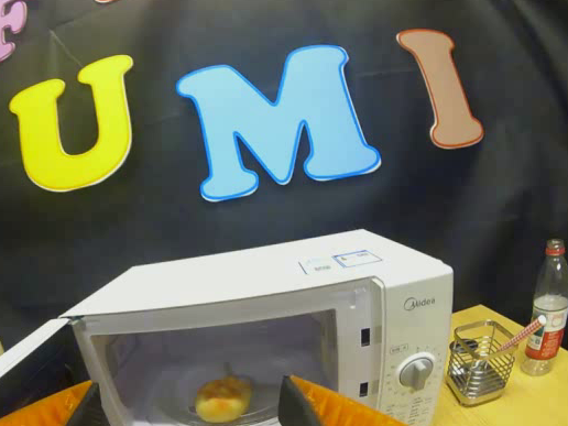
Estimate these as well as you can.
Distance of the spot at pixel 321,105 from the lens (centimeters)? 67.9 centimeters
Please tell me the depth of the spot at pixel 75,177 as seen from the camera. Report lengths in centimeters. 65.6 centimeters
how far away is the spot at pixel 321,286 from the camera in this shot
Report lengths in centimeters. 30.7 centimeters
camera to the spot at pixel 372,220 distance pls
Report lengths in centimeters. 69.1 centimeters
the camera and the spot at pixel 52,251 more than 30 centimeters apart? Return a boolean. true
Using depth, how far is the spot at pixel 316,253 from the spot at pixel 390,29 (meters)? 0.602 meters
